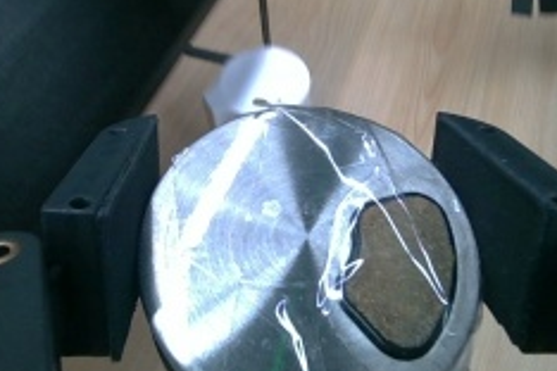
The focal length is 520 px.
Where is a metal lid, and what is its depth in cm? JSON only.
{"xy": [310, 286], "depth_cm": 7.4}
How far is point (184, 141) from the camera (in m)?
0.57
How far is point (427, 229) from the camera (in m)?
0.08
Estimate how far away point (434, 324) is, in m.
0.07
